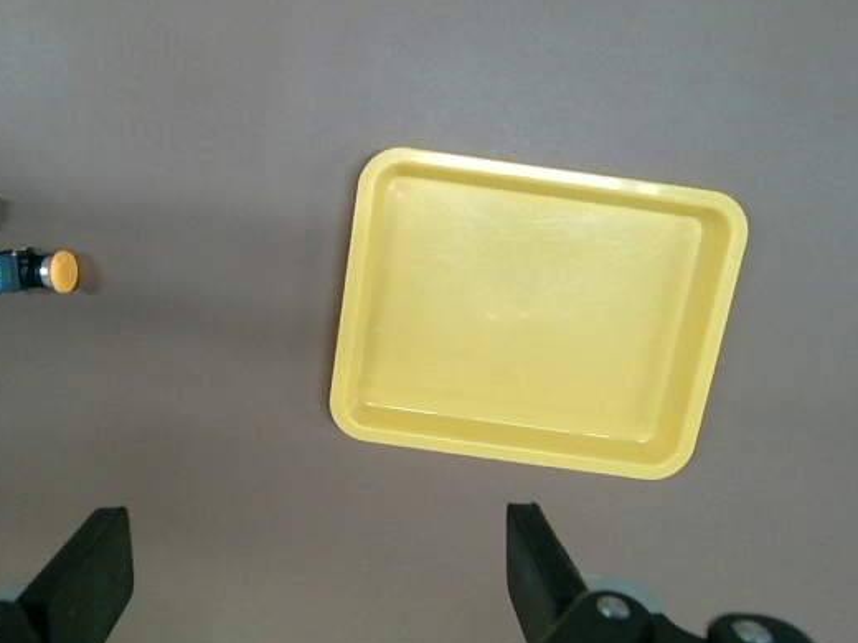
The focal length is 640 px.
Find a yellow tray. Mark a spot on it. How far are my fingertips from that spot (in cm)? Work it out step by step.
Where the fingertips would meet: at (319, 516), depth: about 16.4 cm
Yellow tray: at (535, 314), depth: about 58.4 cm
Forward = object depth - fingertip depth = 58.4 - 16.4 = 42.0 cm
Right of the fingertips: about 16.9 cm
Down from the fingertips: about -3.3 cm
Straight-line distance = sqrt(forward^2 + right^2 + down^2) = sqrt(42.0^2 + 16.9^2 + (-3.3)^2) = 45.4 cm
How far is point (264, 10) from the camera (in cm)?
54.2
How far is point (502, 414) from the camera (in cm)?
60.2
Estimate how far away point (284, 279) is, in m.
0.585
